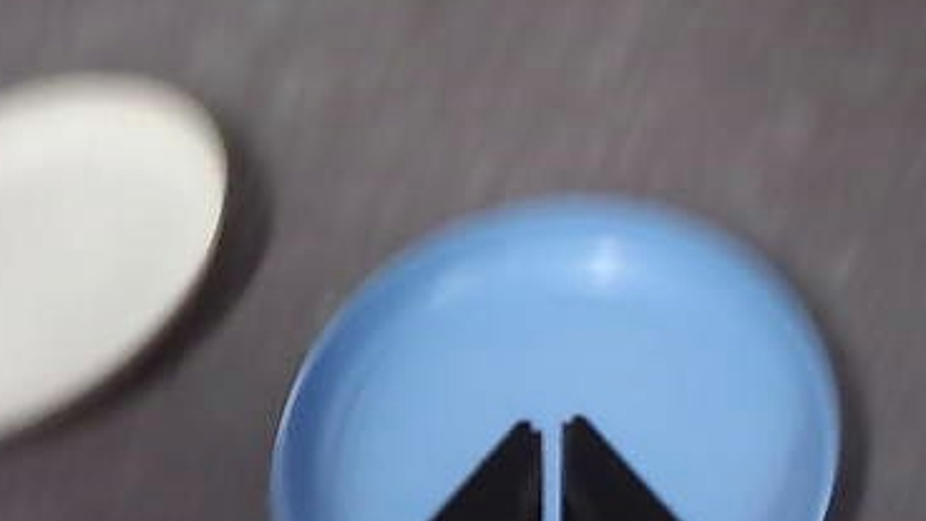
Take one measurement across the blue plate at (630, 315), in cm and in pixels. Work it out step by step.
Physical size ≈ 19.9 cm
Edge pixels: (286, 417), (834, 395)
Size in pixels = √((834 - 286)² + (417 - 395)²) = 548 px
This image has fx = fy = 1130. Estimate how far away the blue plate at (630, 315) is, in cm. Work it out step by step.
Depth = focal length · physical size / size in pixels = 1130 · 19.9 / 548 = 41.0 cm
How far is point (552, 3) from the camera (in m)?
0.588
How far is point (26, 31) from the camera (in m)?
0.654
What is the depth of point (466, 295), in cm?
46.3
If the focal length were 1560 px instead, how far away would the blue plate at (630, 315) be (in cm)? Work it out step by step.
Depth = focal length · physical size / size in pixels = 1560 · 19.9 / 548 = 56.6 cm
